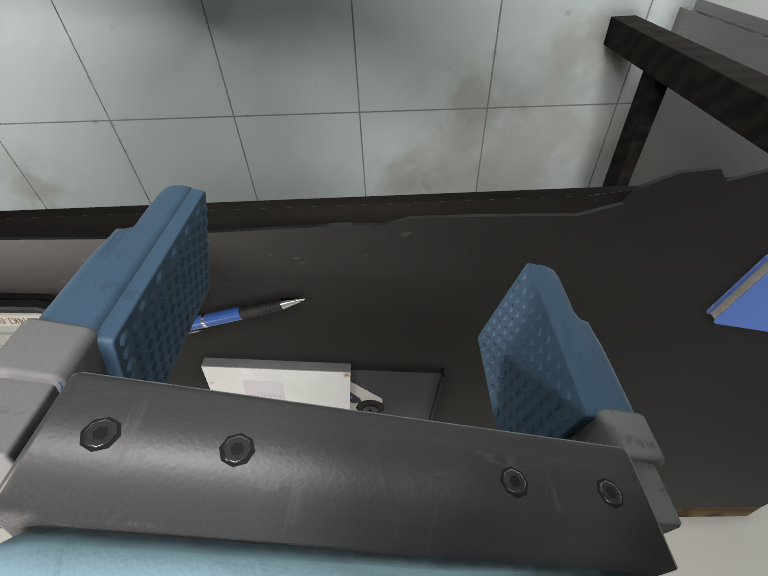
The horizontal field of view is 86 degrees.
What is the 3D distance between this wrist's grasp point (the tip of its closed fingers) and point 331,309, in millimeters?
187

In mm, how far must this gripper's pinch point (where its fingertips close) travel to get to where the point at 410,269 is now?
157

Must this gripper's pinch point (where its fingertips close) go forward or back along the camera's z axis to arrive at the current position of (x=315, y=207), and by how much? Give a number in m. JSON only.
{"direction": "forward", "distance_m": 0.152}

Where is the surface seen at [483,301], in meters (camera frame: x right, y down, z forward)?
(0.075, 0.010, 0.308)

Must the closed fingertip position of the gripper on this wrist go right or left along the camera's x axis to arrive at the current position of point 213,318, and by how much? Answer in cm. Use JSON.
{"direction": "left", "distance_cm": 12.2}

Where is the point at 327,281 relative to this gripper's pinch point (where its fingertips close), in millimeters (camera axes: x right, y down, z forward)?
(-34, -1, 163)

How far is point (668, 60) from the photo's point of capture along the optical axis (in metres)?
0.651

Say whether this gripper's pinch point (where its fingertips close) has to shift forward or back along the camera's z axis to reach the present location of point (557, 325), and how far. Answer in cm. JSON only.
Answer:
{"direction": "back", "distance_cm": 2.3}

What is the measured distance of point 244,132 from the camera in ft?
3.216

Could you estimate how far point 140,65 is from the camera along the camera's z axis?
2.889 feet

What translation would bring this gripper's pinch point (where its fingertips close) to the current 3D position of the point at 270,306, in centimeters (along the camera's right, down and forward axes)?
(-7.7, 1.8, 16.9)

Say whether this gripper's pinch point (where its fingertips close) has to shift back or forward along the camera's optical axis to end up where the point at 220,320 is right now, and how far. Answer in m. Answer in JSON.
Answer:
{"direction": "forward", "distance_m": 0.177}

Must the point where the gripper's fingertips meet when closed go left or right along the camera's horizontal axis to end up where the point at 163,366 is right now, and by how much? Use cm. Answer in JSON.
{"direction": "left", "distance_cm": 4.9}

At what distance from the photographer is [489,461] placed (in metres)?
0.067

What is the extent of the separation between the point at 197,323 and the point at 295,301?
0.264 ft

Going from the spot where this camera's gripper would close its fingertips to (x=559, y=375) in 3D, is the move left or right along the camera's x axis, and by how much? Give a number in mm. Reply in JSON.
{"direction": "right", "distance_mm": 50}

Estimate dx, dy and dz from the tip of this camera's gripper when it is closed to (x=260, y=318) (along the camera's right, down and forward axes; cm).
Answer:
(-9.0, 2.8, 19.0)

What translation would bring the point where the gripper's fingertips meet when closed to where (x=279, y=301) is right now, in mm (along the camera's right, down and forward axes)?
(-70, 14, 168)
